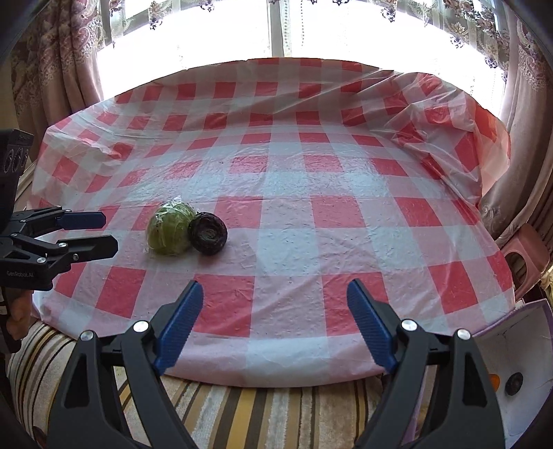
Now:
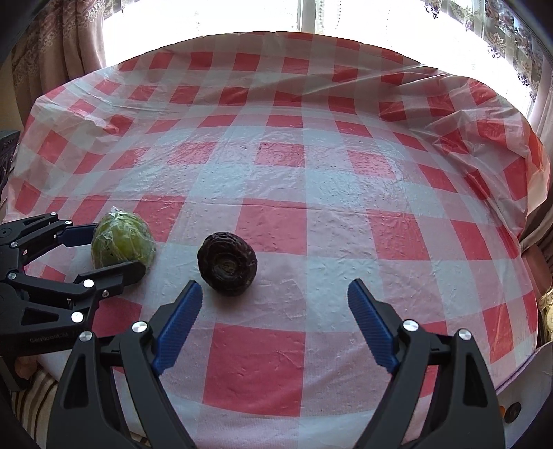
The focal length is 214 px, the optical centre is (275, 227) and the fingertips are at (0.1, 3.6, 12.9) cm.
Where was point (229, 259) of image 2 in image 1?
[211, 228]
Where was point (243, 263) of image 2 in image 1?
[220, 231]
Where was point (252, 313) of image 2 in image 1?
[219, 266]
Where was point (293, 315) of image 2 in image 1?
[247, 265]
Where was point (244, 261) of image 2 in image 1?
[221, 231]
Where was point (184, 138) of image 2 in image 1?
[176, 159]
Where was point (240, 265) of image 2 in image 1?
[218, 233]
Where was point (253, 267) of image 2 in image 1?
[225, 236]
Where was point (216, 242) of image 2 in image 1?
[204, 216]
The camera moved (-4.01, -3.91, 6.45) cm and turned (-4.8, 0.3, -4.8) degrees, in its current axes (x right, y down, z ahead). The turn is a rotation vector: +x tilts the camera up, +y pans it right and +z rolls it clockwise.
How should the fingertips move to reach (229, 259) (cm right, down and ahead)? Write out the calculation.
Match in image 1: (211, 228)
Lens distortion: small
Corrected for the turn = (211, 228) rotated by (4.8, -0.3, 4.8) degrees = (210, 205)
Shift in y = 205 − 259 = -54 px
Pixels from centre = 205 − 227 = -22 px
Depth = (focal length × move down − pixels from centre × move ahead) ÷ shift = (214 × (-3.91) − (-22) × 6.45) ÷ (-54) = (-836.74 − (-141.9)) ÷ (-54) = -694.84 ÷ (-54) = 12.9 cm
Right of the camera = (x − centre x) × depth ÷ focal length = (229 − 275) × 12.9 ÷ 214 = -2.8 cm
Down from the camera = (y − centre y) × depth ÷ focal length = (259 − 227) × 12.9 ÷ 214 = 1.9 cm
From the fingertips = (right, down, depth) − fingertips = (-2.8, 1.9, 12.9) − (0.1, 3.6, 12.9) = (-2.9, -1.7, 0.0) cm
Is that point where the fingertips would close? maybe
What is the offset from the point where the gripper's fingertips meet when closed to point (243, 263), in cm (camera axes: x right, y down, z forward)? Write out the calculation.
Match in image 1: (220, 231)
Lens distortion: small
Corrected for the turn = (220, 231) rotated by (4.8, -0.3, 4.8) degrees = (219, 208)
Shift in y = 208 − 263 = -55 px
Pixels from centre = 208 − 227 = -19 px
Depth = (focal length × move down − pixels from centre × move ahead) ÷ shift = (214 × (-3.91) − (-19) × 6.45) ÷ (-55) = (-836.74 − (-122.55)) ÷ (-55) = -714.19 ÷ (-55) = 13.0 cm
Right of the camera = (x − centre x) × depth ÷ focal length = (243 − 275) × 13.0 ÷ 214 = -1.9 cm
Down from the camera = (y − centre y) × depth ÷ focal length = (263 − 227) × 13.0 ÷ 214 = 2.2 cm
From the fingertips = (right, down, depth) − fingertips = (-1.9, 2.2, 13.0) − (0.1, 3.6, 12.9) = (-2.0, -1.4, 0.1) cm
Is that point where the fingertips would close? maybe
